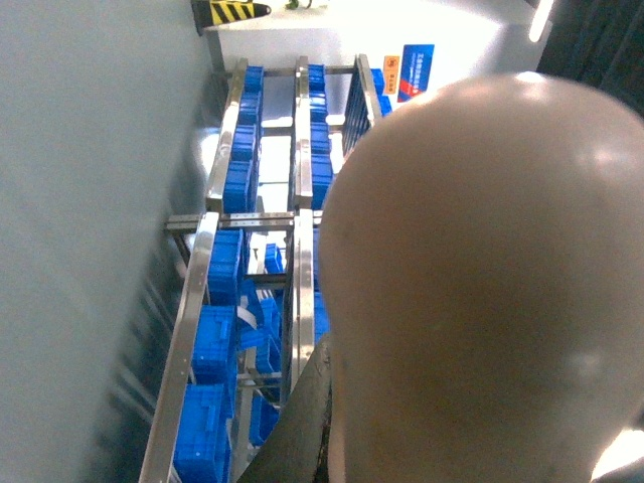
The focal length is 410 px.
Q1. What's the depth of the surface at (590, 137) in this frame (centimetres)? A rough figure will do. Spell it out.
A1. six centimetres

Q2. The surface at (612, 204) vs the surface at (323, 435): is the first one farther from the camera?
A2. no

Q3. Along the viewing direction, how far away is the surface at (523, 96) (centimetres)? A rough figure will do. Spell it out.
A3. six centimetres

